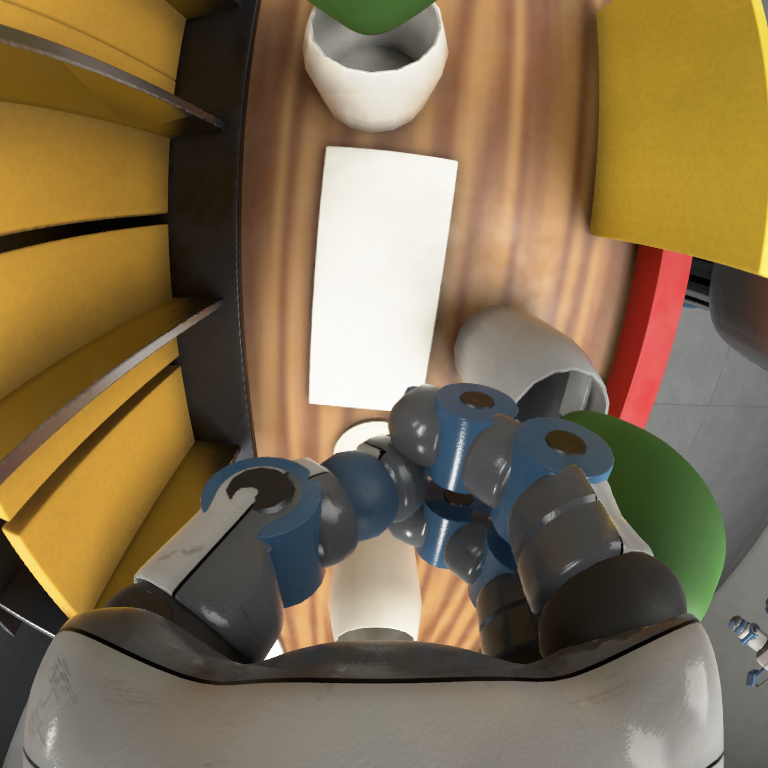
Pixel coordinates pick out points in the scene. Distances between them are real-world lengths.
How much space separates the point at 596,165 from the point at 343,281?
0.963 ft

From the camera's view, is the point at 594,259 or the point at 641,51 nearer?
the point at 641,51

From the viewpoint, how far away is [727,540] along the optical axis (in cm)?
192.2

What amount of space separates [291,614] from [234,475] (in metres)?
0.69

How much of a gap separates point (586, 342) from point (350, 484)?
1.282ft

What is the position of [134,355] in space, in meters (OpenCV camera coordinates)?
(-0.142, -0.016, 0.179)

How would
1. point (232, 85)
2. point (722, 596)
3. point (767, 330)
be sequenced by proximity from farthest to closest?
point (722, 596), point (767, 330), point (232, 85)

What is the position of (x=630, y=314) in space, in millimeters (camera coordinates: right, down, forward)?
(279, -79, 352)

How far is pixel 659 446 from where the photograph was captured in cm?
14.8

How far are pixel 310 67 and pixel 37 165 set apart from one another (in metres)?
0.18

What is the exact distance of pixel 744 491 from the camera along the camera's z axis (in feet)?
5.48

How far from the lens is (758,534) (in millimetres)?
2000

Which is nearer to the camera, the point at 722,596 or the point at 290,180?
the point at 290,180

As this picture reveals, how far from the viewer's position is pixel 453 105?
27.8 cm

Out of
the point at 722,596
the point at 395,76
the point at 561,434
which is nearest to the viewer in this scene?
the point at 561,434

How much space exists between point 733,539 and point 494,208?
3.58m

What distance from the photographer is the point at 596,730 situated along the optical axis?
21 millimetres

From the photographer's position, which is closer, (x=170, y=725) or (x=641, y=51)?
(x=170, y=725)

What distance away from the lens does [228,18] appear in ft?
0.64

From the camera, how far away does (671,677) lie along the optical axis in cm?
2.3

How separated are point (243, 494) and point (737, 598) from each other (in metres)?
4.65

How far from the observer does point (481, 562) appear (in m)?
0.09

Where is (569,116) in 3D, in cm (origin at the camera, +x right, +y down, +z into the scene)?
(18.9, -27.2, 27.6)
